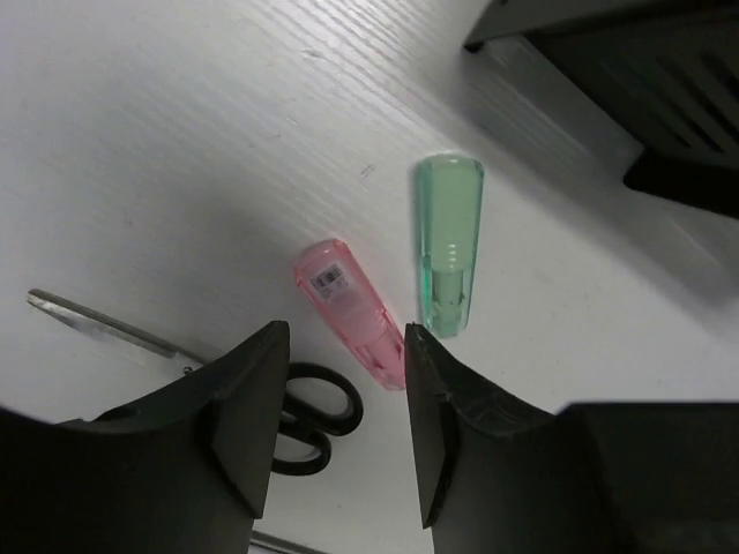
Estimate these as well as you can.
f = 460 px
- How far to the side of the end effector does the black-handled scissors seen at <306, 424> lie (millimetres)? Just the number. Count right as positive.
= -22
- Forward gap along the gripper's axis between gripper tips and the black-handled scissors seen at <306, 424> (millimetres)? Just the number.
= 7
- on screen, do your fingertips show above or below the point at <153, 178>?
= below
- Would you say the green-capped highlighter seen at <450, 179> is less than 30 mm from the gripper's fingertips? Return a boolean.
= false
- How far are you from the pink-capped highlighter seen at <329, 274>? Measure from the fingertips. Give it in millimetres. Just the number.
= 48
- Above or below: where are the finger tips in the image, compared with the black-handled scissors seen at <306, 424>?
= above
